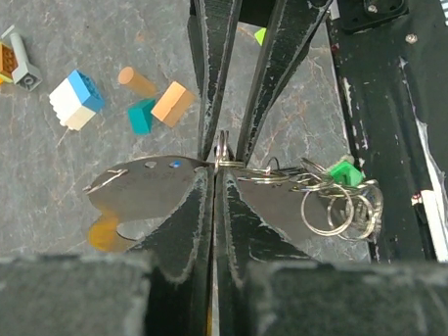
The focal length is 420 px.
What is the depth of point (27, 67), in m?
0.68
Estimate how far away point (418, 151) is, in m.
0.39
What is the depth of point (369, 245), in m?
0.38
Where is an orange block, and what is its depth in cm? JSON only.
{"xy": [175, 102], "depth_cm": 51.6}
